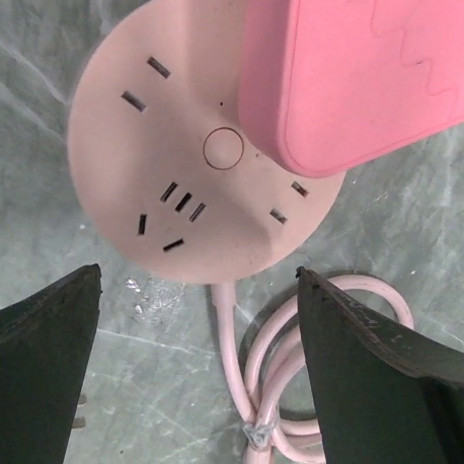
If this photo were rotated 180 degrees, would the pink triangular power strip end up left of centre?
Yes.
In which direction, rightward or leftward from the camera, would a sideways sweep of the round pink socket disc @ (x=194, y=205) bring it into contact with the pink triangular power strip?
Rightward.
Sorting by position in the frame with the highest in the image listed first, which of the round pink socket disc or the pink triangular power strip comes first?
The pink triangular power strip.
